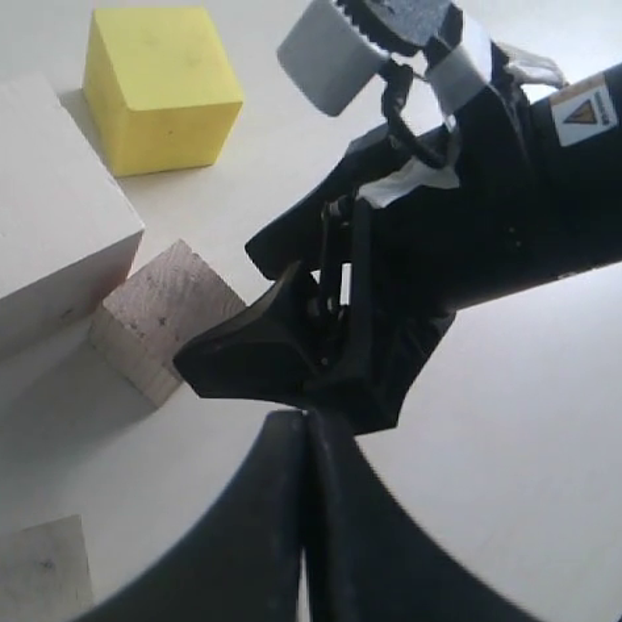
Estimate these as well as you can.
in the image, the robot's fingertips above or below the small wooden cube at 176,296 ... Below
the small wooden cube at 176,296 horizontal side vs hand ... Left
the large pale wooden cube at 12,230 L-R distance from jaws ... Left 109 millimeters
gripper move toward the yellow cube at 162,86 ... Left 70 millimeters, up 52 millimeters and forward 227 millimeters
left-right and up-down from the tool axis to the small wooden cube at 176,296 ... Left 58 millimeters and down 32 millimeters
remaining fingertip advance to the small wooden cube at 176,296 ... 164 millimeters
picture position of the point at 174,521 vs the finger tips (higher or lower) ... Lower
